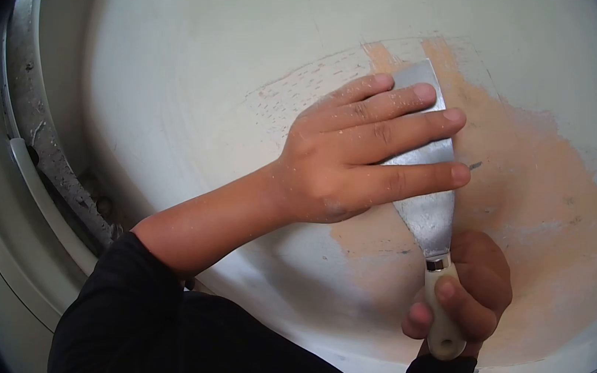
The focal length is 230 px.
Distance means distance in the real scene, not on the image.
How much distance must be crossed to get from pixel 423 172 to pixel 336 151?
50 mm

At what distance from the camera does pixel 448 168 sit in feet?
0.350

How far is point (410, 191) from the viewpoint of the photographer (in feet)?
0.380

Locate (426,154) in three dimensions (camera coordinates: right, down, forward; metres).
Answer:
(0.078, -0.020, 0.123)

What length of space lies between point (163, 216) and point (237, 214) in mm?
98

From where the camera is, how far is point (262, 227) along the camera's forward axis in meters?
0.201

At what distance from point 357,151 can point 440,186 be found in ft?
0.168

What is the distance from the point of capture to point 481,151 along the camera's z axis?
0.426ft

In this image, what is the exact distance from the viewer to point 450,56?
0.102 m

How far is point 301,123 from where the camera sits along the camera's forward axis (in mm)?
150

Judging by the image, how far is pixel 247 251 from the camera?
45.5 cm

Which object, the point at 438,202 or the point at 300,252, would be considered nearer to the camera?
the point at 438,202

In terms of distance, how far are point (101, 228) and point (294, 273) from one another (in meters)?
1.332

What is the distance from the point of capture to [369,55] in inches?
5.04

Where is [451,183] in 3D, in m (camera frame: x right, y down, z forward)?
(0.084, -0.002, 0.105)

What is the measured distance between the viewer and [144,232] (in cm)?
21.3

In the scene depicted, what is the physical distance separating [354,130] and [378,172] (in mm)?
27

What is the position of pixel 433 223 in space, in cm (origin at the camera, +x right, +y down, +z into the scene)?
(8.3, 2.3, 12.2)

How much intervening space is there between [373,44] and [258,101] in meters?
0.113
